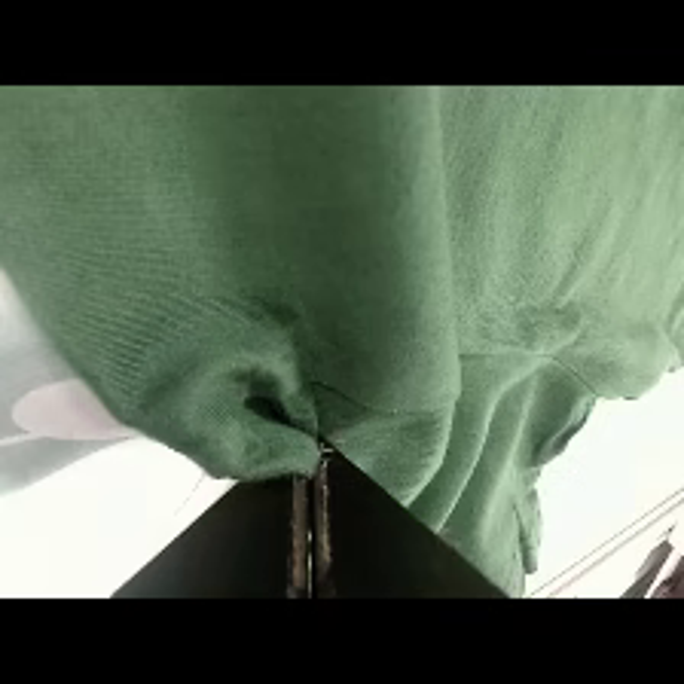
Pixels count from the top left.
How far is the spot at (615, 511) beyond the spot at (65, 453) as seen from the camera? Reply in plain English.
The spot at (615, 511) is farther by 30.3 centimeters.
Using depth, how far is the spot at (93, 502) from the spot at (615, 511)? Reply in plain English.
It comes to 37.5 centimeters.
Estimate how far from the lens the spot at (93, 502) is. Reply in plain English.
About 15.4 centimeters from the camera.
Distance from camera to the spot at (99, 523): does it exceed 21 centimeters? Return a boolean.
False
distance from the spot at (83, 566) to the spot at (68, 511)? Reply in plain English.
It's about 1.8 centimeters.
